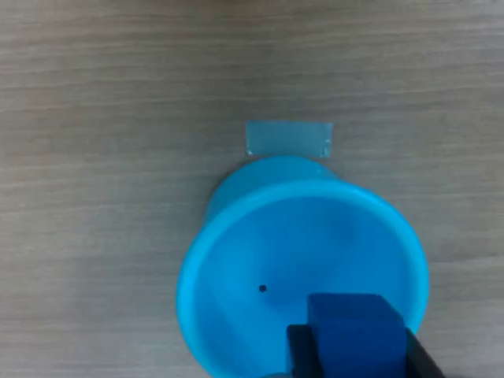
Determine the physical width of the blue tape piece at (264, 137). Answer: I'd estimate 1.7 centimetres.
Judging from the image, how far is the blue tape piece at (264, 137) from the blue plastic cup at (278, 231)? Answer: My estimate is 5.2 centimetres.
